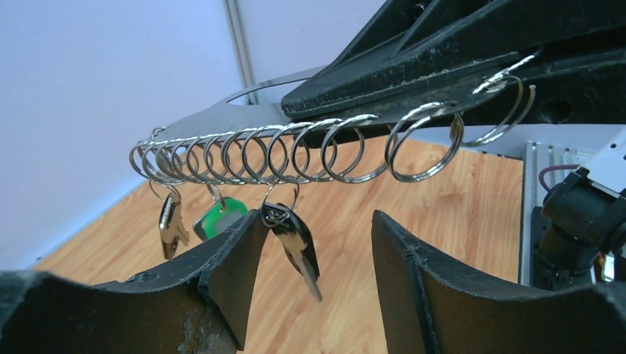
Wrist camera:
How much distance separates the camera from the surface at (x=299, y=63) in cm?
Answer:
82.2
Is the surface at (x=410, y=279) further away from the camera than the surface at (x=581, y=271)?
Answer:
No
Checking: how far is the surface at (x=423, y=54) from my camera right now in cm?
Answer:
9.2
